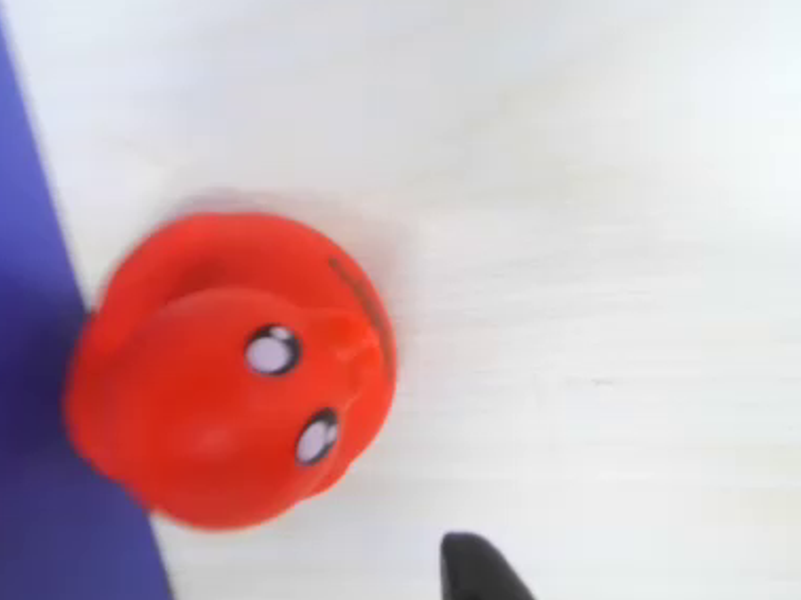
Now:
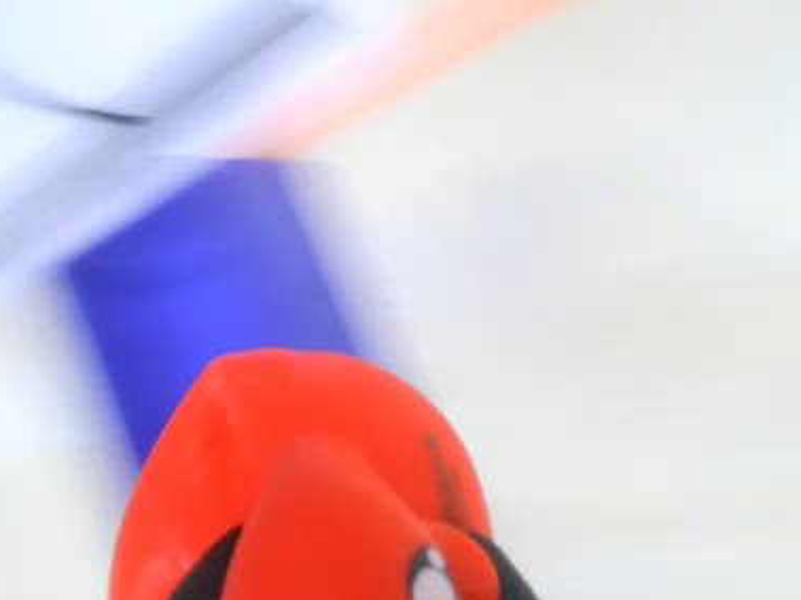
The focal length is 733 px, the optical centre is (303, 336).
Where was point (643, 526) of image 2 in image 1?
[436, 423]
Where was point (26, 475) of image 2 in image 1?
out of view
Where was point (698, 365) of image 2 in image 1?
[562, 207]
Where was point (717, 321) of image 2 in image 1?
[605, 143]
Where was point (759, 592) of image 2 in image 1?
[565, 522]
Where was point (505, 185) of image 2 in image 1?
out of view
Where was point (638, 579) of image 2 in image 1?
[416, 491]
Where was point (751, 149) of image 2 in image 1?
out of view
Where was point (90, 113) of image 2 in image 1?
out of view
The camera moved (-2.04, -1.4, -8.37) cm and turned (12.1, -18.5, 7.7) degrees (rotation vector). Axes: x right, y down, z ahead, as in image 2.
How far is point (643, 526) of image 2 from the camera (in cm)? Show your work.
Match in image 1: (436, 423)
Lens distortion: small
Without the rotation = (436, 423) rotated by (-12.1, 18.5, -7.7) degrees = (745, 569)
Parallax in x = 745 - 643 = 102 px
Pixels from centre = 745 - 303 = 442 px
Depth = (focal length * move right - pixels from centre * move ahead) / parallax = (733 * (-2.04) - 442 * (-8.37)) / 102 = (-1495.32 - (-3699.54)) / 102 = 2204.22 / 102 = 21.6 cm
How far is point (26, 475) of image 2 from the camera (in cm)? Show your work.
Match in image 1: out of view, so can't triangulate
Depth by eye ~ 40.3 cm
